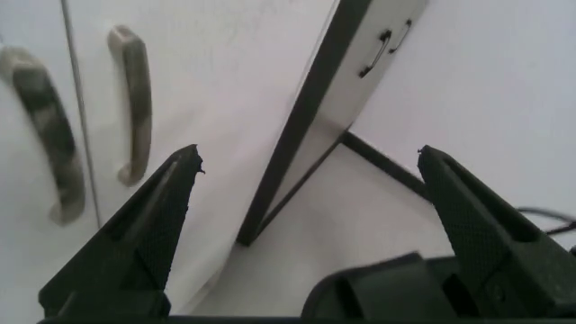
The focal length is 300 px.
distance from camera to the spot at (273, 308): 75 cm
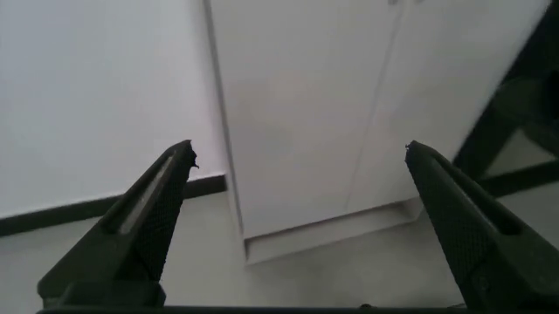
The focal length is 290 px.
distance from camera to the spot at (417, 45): 36 cm
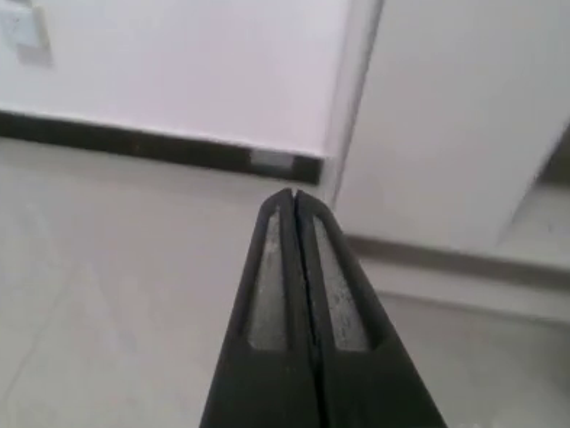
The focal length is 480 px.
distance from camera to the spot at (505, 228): 68 cm
